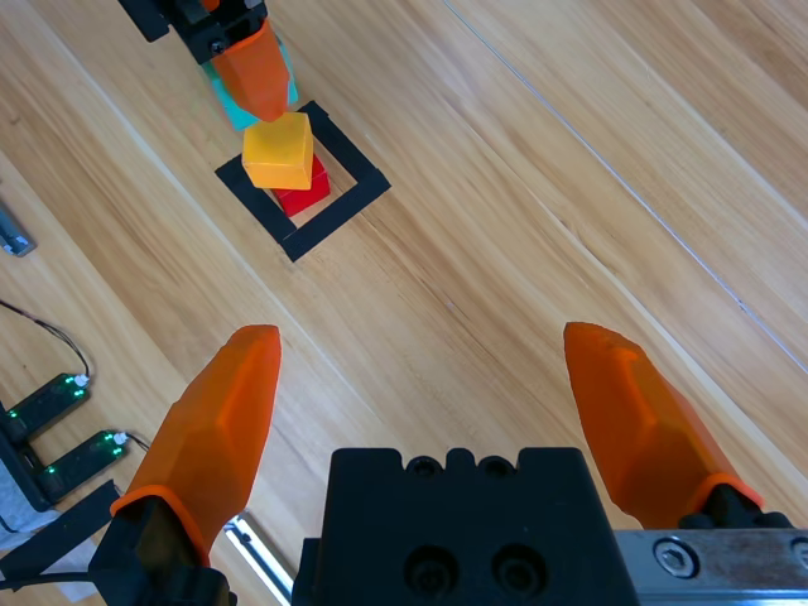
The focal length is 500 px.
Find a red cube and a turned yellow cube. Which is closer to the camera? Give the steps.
Red cube: pixel (296, 201), depth ≈ 38.7 cm
Turned yellow cube: pixel (279, 148), depth ≈ 32.4 cm
Compare the depths: 32.4 < 38.7
Closer to the camera: turned yellow cube
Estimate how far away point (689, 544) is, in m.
0.075
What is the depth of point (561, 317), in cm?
39.6
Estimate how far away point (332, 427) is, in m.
0.370
